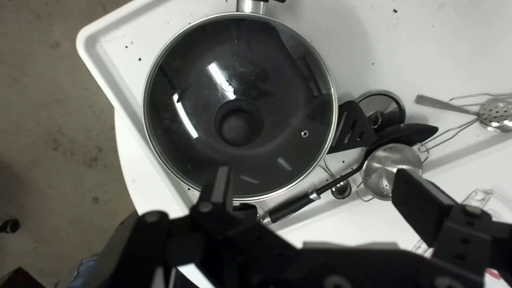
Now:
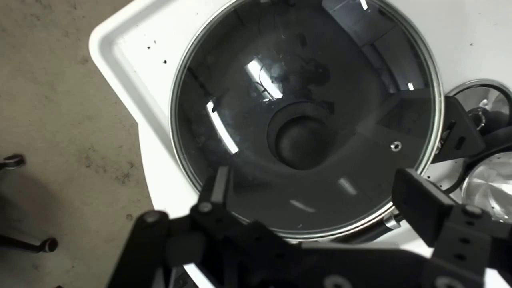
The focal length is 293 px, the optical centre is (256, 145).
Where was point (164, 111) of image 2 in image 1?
[137, 99]
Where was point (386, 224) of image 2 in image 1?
[310, 196]
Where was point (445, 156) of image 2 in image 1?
[351, 145]
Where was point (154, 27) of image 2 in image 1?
[132, 30]
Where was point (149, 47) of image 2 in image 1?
[126, 46]
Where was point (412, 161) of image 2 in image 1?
[319, 146]
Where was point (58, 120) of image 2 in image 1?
[25, 102]
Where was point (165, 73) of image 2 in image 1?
[139, 68]
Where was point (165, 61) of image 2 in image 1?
[139, 59]
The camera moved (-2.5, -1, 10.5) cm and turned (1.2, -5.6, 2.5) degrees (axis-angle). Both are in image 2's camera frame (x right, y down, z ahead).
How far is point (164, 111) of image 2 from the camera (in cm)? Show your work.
Same point in image 1: (137, 99)
Lens distortion: small
With the camera's turn undone = (137, 99) rotated by (-1.2, 5.6, -2.5) degrees = (168, 111)
Disparity in x = 168 − 164 = 4 px, too small to triangulate
Depth ≈ 42.8 cm
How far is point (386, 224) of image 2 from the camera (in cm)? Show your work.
Same point in image 1: (310, 196)
Lens distortion: small
With the camera's turn undone = (310, 196) rotated by (-1.2, 5.6, -2.5) degrees = (343, 201)
Disparity in x = 343 − 386 = -43 px
Pixels from centre = 343 − 256 = 87 px
Depth = (focal length × move right − pixels from centre × move ahead) ÷ disparity = (293 × (-2.5) − 87 × 10.5) ÷ (-43) = (-732.5 − 913.5) ÷ (-43) = -1646 ÷ (-43) = 38.3 cm
